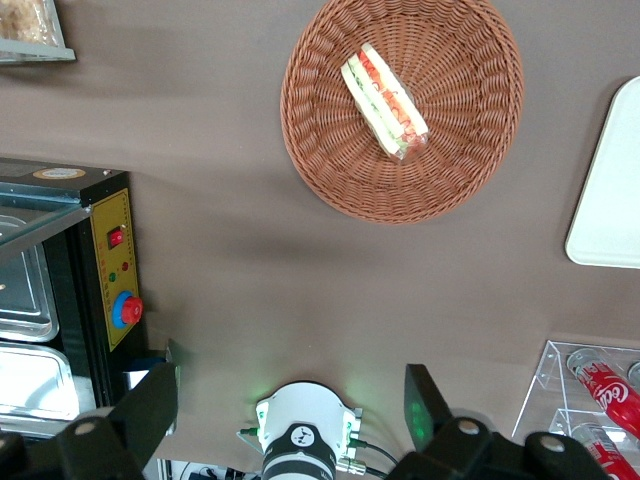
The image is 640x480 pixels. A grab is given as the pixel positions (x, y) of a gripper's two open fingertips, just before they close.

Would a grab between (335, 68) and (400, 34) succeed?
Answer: No

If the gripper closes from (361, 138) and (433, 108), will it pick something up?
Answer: Yes

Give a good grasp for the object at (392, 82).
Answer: [[364, 134], [421, 95]]

